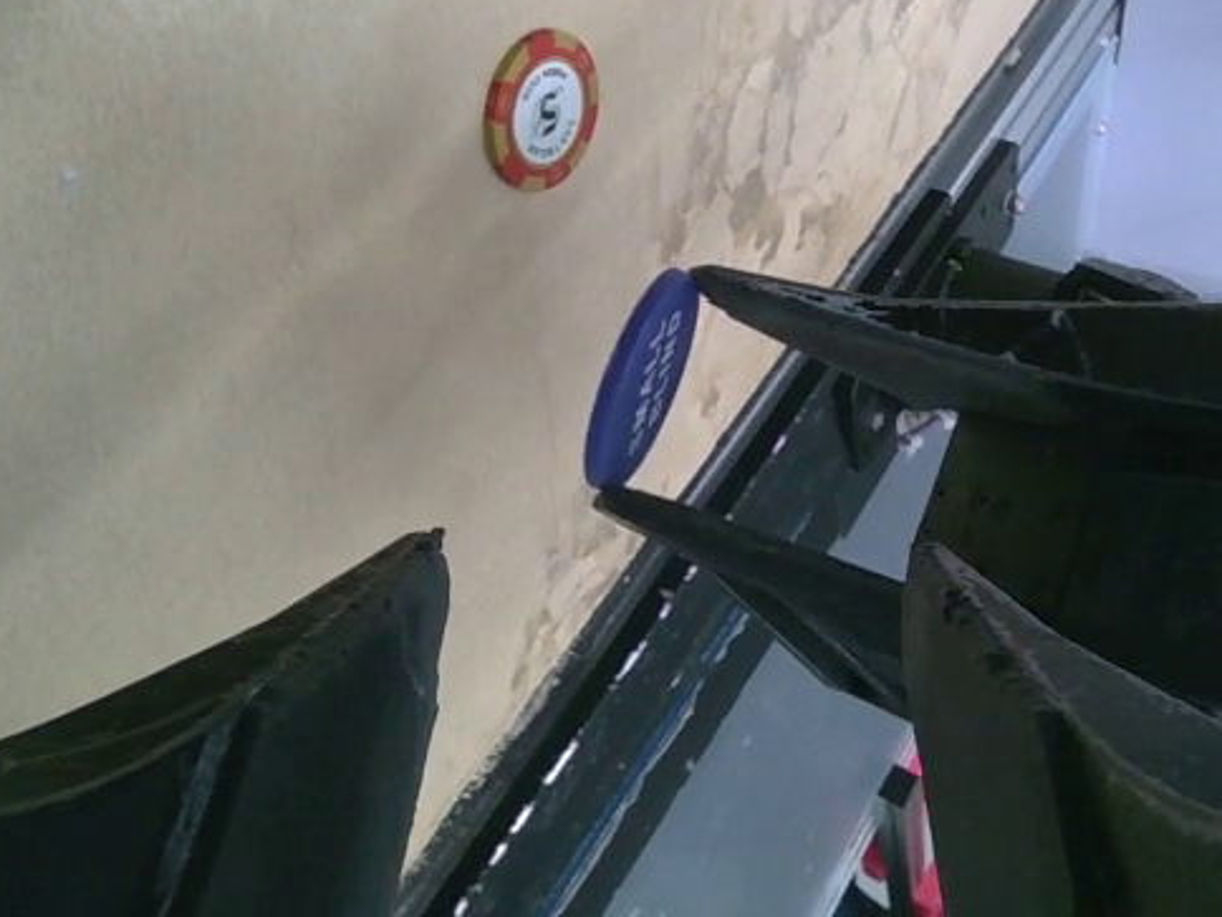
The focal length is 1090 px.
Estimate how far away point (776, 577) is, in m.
0.203
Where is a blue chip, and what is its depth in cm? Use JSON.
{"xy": [647, 365], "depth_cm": 21.1}
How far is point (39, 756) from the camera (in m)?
0.076
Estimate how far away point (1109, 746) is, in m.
0.079
